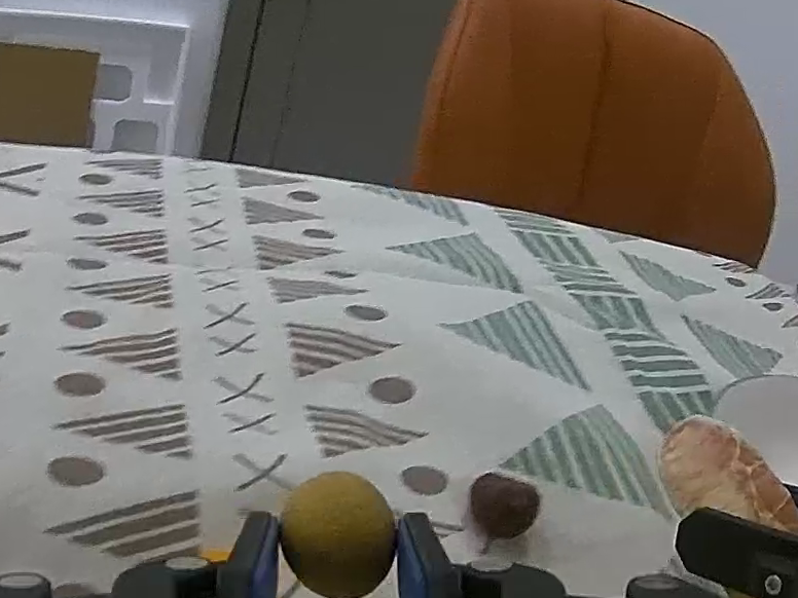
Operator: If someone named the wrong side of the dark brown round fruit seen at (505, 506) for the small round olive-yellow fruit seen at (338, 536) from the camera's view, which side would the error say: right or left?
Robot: right
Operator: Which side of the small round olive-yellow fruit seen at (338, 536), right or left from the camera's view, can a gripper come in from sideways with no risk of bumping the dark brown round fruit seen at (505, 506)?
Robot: left
